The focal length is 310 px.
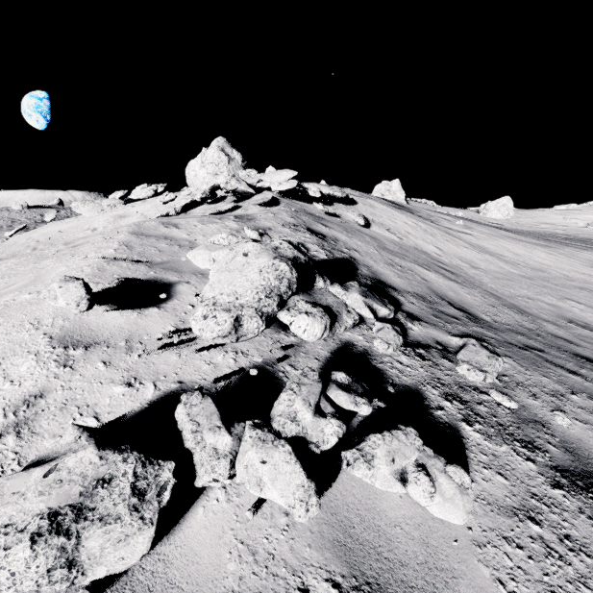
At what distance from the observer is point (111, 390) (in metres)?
2.75

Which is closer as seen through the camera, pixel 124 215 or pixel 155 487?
pixel 155 487

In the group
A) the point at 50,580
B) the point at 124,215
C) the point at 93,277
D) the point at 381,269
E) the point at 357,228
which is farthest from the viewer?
the point at 124,215

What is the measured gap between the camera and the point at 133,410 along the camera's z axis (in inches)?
103

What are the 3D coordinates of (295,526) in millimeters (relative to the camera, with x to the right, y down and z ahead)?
(-7, 1547, 2056)

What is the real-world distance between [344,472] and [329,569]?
665 millimetres

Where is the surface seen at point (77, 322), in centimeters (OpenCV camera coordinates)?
(-248, 29, 344)

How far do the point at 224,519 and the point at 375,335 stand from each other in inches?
106

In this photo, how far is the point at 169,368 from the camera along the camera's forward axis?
3.07m

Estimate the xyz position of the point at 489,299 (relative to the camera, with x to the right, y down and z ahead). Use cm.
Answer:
(481, 7, 771)

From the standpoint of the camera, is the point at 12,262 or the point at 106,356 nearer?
the point at 106,356

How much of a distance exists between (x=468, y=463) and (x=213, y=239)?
399 cm

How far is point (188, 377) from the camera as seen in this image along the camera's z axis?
3019 millimetres

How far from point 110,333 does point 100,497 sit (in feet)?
6.78

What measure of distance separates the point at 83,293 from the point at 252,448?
2524 mm

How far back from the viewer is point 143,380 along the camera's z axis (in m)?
2.90

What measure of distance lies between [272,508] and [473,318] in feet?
18.8

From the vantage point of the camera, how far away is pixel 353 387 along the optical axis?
9.68 feet

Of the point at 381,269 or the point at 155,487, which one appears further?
the point at 381,269

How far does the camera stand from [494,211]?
3504 cm

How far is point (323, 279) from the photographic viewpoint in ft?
13.8

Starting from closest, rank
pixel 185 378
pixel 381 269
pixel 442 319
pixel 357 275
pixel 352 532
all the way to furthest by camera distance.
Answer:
pixel 352 532
pixel 185 378
pixel 442 319
pixel 357 275
pixel 381 269

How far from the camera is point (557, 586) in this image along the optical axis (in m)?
2.05
